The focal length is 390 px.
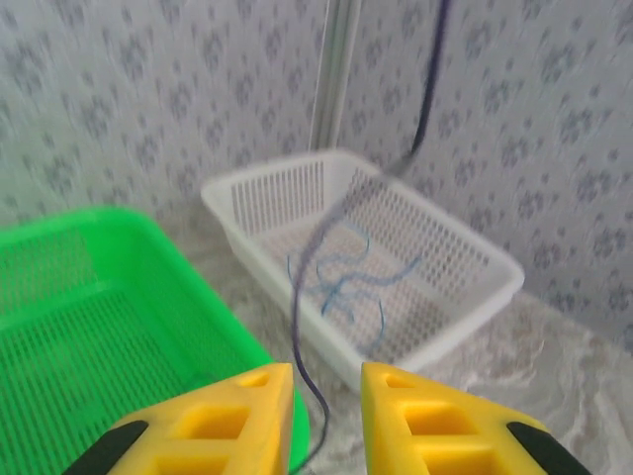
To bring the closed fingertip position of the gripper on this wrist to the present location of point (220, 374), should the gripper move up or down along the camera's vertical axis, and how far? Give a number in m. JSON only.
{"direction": "down", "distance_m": 0.094}

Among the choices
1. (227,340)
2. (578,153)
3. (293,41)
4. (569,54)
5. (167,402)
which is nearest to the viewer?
(167,402)

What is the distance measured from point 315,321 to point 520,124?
440 millimetres

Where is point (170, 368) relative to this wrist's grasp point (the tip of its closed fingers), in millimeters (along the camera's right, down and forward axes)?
(-159, 102, 311)

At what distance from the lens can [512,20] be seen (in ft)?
1.714

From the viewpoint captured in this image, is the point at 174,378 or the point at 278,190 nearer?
the point at 174,378

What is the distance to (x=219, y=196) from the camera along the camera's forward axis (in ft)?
1.668

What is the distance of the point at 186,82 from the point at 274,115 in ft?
0.632

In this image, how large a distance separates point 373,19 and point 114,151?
18.52 inches

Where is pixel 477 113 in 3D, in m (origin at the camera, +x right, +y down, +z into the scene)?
(0.243, -0.195, 0.603)

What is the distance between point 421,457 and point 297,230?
0.561m

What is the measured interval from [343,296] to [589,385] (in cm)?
31.9

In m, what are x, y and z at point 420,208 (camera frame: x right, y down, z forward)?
(0.139, -0.042, 0.542)

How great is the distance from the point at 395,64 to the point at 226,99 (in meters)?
0.294

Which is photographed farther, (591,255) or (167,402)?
(591,255)

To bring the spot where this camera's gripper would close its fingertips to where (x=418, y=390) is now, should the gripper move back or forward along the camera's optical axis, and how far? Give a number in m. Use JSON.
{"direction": "back", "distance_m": 0.018}

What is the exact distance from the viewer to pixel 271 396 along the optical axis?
72 millimetres

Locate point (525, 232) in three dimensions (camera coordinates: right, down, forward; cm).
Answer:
(32.9, -1.0, 62.2)

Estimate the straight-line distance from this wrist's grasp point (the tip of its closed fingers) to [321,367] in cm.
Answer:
36.2

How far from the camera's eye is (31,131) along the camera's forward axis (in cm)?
43.7

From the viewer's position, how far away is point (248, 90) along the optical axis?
2.088ft

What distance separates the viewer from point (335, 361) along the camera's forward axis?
403mm

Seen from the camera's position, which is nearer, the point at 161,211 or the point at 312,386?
the point at 312,386

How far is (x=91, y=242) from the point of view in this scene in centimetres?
44.9

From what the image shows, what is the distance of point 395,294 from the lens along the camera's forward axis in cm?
53.3

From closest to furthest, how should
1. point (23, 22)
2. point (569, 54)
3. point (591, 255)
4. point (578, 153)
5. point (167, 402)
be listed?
point (167, 402), point (23, 22), point (569, 54), point (578, 153), point (591, 255)

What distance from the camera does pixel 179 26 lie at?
0.500 meters
